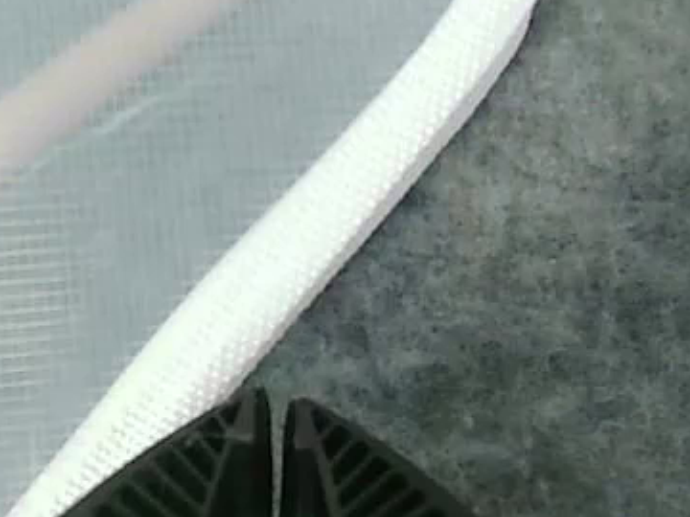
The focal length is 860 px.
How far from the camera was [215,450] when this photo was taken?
0.391 ft

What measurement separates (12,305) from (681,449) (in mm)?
116

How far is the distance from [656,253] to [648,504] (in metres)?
0.042

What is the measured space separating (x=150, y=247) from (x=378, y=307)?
0.041m

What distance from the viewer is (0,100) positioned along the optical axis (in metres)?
0.154

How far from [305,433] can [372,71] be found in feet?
0.220

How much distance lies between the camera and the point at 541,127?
0.150 m

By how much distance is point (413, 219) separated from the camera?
14.9cm

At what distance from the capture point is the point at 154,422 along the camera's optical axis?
131mm

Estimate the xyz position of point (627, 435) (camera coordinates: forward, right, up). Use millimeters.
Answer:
(143, 47, -29)

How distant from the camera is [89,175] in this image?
15.3 centimetres

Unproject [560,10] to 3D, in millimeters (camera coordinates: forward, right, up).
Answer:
(152, 38, 43)

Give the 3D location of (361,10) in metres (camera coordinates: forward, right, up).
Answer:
(0.154, 0.003, 0.044)

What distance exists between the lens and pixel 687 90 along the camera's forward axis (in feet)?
0.490

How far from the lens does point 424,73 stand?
0.484 feet

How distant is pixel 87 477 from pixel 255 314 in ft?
0.118

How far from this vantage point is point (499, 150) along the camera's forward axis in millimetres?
150

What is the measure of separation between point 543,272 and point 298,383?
4.6 cm
